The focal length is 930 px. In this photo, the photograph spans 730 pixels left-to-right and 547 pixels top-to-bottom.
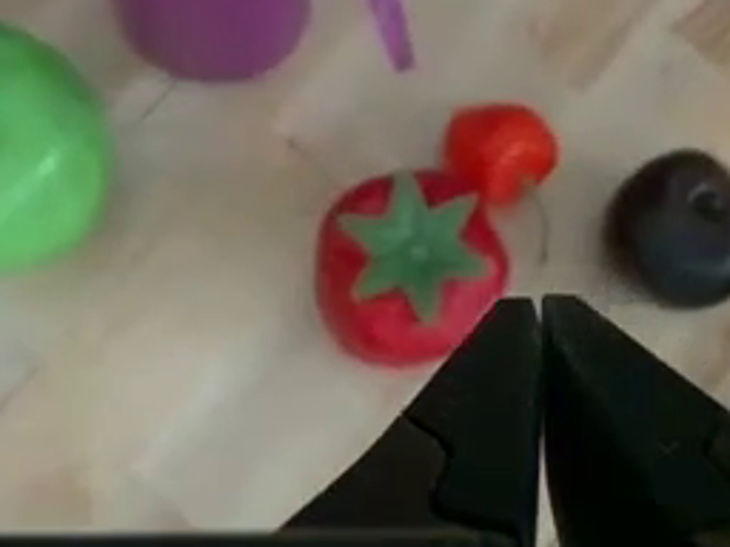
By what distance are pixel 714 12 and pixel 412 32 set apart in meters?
0.13

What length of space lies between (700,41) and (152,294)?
242 mm

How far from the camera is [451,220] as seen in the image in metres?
0.29

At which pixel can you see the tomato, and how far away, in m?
[412, 263], 0.285 m

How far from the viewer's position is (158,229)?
13.43 inches

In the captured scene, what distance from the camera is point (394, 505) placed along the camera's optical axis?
0.208 ft

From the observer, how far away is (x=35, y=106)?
27.8 centimetres

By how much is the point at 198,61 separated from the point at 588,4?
0.16 meters

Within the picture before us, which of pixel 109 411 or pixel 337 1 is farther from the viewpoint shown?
pixel 337 1

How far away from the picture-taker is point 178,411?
33.1 centimetres

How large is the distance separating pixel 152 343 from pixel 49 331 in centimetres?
3.4

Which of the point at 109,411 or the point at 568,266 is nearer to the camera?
the point at 109,411

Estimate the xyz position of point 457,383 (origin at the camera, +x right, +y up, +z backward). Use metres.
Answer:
(0.008, -0.009, -0.082)

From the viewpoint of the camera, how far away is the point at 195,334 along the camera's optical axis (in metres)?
0.34

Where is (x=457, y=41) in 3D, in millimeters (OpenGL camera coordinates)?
(37, 93, -364)

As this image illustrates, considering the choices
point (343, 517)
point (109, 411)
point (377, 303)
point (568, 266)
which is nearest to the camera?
point (343, 517)

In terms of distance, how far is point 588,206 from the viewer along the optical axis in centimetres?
35.6

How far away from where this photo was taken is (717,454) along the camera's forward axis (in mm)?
67
